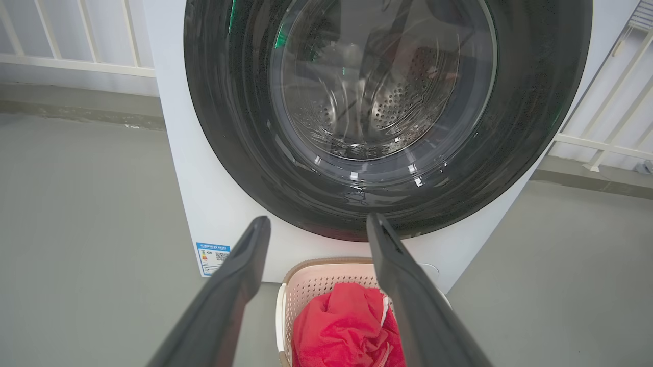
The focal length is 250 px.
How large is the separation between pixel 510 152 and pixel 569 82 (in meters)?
0.10

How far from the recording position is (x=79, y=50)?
3.033 feet

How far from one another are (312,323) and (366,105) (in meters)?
0.35

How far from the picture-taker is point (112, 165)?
81.0 centimetres

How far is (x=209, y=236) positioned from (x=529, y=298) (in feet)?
2.52

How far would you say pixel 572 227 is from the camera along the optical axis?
888mm

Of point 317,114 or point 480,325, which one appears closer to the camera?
point 317,114

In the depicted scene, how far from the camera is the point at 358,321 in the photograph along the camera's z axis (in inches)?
14.71

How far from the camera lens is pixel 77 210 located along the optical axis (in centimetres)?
64.6

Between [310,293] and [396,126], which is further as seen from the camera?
[310,293]

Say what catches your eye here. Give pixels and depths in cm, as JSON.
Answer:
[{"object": "door", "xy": [230, 128], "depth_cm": 31.3}]

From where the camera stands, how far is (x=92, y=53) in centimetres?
92.7

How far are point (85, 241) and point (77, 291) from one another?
144mm

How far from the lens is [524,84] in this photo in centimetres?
28.8

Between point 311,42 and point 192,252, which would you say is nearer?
point 311,42

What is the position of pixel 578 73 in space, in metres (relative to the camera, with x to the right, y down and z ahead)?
(0.289, -0.120, 0.270)

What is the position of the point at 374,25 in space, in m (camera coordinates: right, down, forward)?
(0.058, -0.183, 0.295)

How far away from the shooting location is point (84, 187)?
2.337 ft
